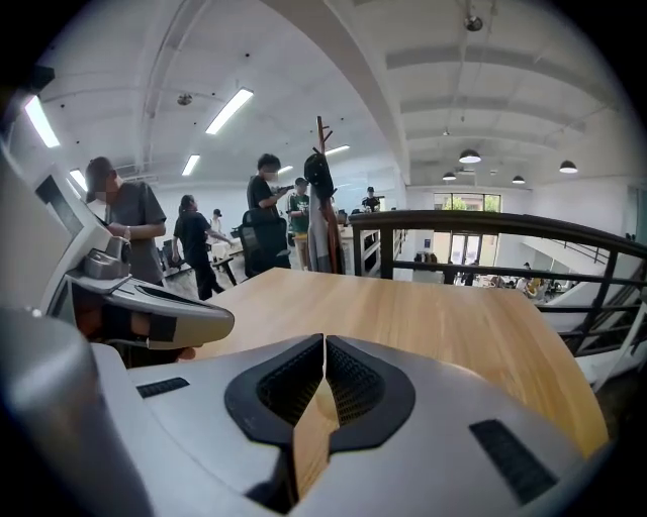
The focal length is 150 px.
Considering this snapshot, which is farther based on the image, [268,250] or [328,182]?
[268,250]

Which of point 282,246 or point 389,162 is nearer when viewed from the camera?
point 282,246

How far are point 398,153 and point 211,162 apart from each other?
541.2 cm

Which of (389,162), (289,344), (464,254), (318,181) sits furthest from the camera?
(464,254)

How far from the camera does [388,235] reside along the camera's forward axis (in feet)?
2.12

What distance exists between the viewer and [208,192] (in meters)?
3.94

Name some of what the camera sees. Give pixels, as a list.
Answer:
- black railing (486,222)

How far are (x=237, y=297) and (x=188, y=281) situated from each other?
4.09 m

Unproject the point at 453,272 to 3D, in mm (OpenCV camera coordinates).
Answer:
(567, 55, 557)

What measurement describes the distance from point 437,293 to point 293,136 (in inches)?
202.51

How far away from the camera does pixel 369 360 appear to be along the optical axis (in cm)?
6.6

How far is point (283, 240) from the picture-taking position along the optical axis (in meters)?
1.52

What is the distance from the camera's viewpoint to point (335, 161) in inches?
188.66

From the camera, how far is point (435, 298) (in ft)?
1.34

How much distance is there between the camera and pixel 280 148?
4.19m

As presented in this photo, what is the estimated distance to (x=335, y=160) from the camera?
4.77m

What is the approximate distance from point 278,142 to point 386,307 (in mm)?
5295

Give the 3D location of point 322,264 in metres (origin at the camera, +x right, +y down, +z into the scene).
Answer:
(-0.016, 0.031, 1.092)
